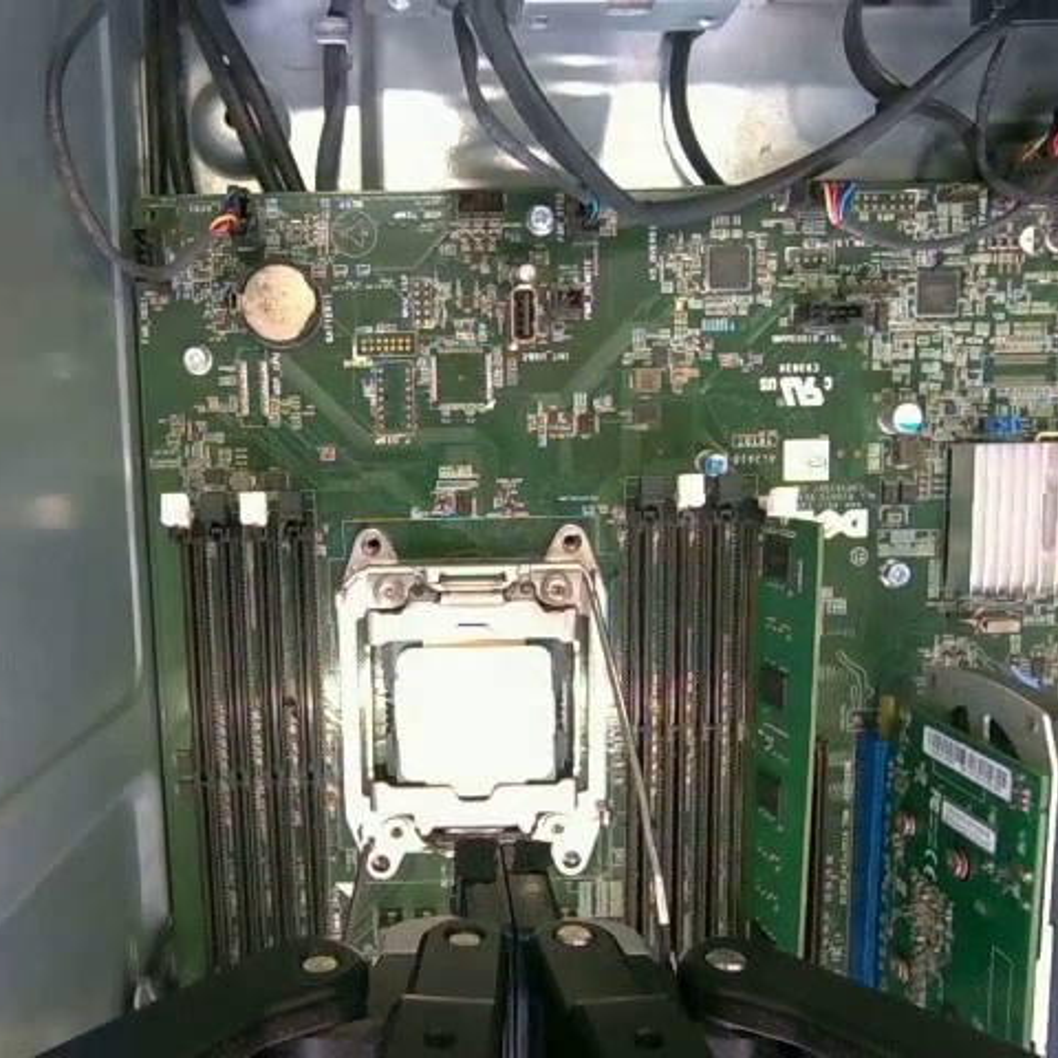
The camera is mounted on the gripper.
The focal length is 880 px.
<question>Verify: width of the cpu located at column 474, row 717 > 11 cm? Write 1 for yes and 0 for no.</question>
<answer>0</answer>
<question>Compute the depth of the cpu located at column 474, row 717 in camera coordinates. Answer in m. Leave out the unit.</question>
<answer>0.243</answer>
